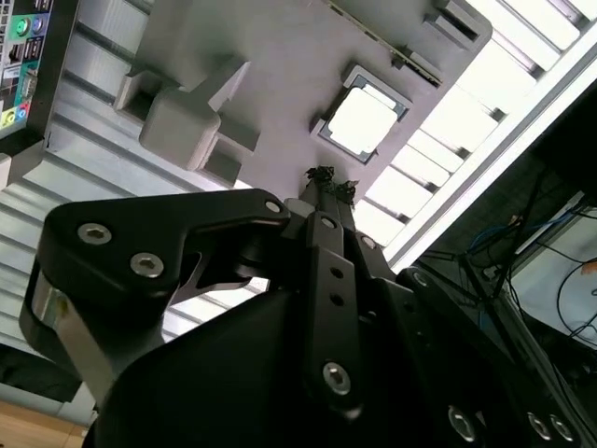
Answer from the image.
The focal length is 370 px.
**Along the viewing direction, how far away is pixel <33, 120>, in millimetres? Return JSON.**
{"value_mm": 296}

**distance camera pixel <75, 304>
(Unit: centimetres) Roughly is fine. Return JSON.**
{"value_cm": 7}

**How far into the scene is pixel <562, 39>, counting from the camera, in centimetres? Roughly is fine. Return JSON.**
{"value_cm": 27}

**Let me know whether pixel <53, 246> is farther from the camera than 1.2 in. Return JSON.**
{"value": true}

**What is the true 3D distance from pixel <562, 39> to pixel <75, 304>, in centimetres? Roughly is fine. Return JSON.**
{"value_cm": 35}

